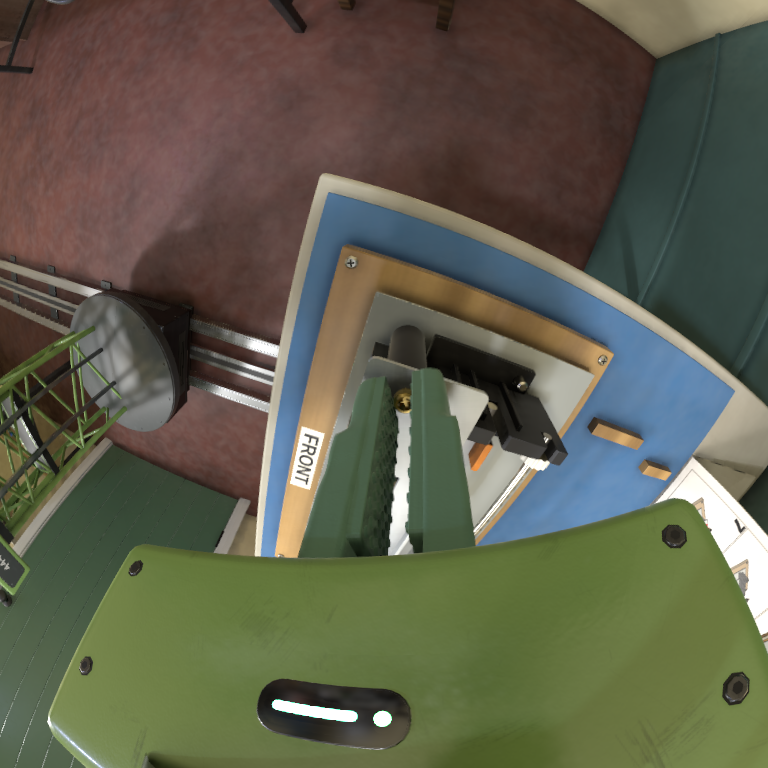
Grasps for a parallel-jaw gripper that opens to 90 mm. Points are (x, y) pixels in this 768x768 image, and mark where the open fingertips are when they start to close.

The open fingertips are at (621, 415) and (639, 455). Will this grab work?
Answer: No

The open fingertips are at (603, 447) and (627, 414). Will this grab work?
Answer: Yes

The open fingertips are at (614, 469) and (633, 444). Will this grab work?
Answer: No

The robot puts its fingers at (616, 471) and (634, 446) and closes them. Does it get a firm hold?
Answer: No

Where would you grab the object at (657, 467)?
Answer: [[642, 480], [664, 453]]

